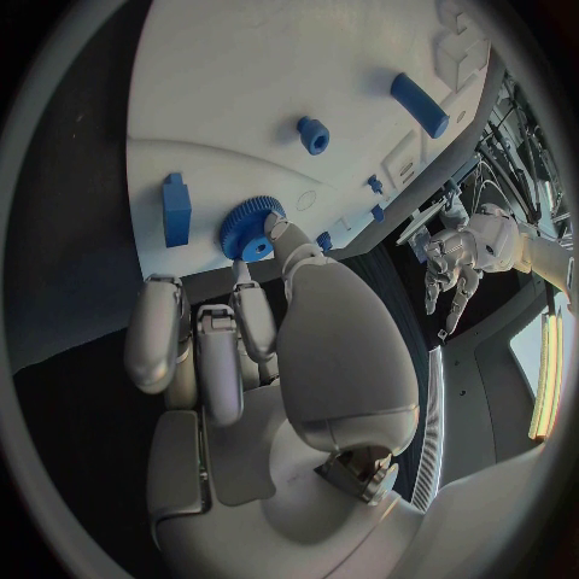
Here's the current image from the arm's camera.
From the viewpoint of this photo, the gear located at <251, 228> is 12 centimeters away.
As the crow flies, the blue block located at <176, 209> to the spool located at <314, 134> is 7 centimeters.
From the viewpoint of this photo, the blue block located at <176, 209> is 6 centimeters away.
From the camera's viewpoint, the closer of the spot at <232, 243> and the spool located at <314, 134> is the spool located at <314, 134>.
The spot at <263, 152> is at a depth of 7 centimeters.
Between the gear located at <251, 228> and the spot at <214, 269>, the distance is 7 centimeters.
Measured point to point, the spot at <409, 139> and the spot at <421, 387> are 226 centimeters apart.
